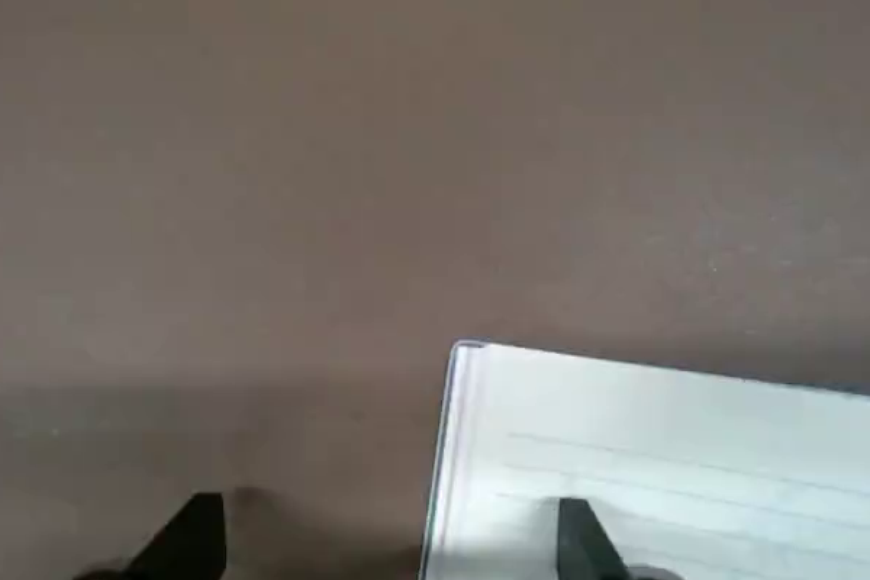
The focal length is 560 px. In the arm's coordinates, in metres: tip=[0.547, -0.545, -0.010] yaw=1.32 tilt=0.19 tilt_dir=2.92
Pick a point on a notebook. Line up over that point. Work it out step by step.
Notebook: at (737, 486)
Spot straight below the gripper: (393, 503)
Error right in the picture ≈ 0.088 m
Error up in the picture ≈ 0.008 m
Picture right, in the arm's axes = (cos(yaw), sin(yaw)) = (cos(1.32), sin(1.32)) = (0.248, 0.969)
Picture up, in the arm's axes = (-sin(yaw), cos(yaw)) = (-0.969, 0.248)
Move = error right * picture right + error up * picture up = 0.088 * (0.248, 0.969) + 0.008 * (-0.969, 0.248) = (0.014, 0.087) m
Goal = tip + move = (0.547, -0.545) + (0.014, 0.087) = (0.561, -0.458) m
Distance to move = sqrt(0.014^2 + 0.087^2) = 0.088 m
Lined up to begin with (within 0.02 m)? 0.088 >= 0.02, so no
